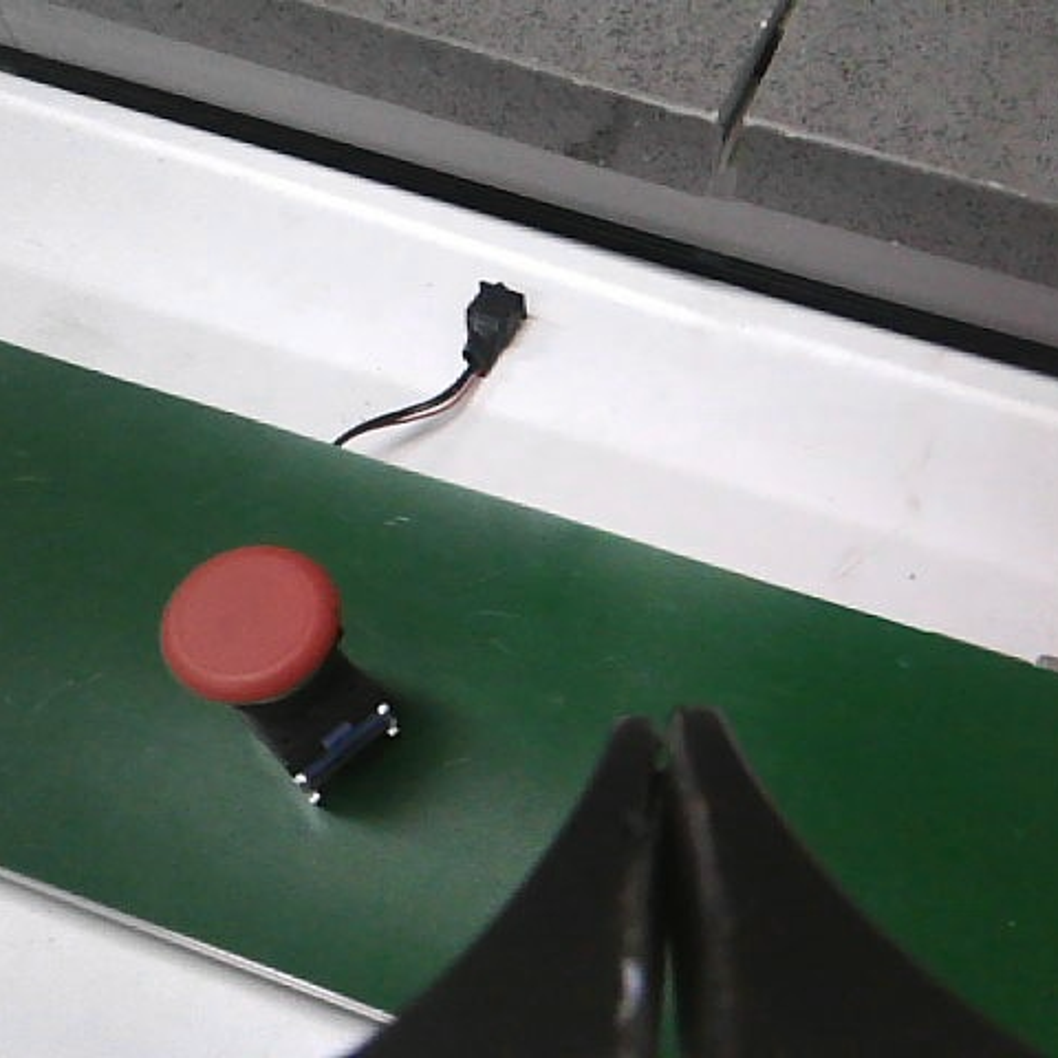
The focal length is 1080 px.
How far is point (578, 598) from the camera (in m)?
0.324
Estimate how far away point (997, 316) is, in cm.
45.7
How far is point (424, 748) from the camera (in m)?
0.299
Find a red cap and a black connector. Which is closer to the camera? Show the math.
Red cap: at (252, 627), depth ≈ 23.6 cm
Black connector: at (497, 314), depth ≈ 45.3 cm
Compare the depths: 23.6 < 45.3
Answer: red cap
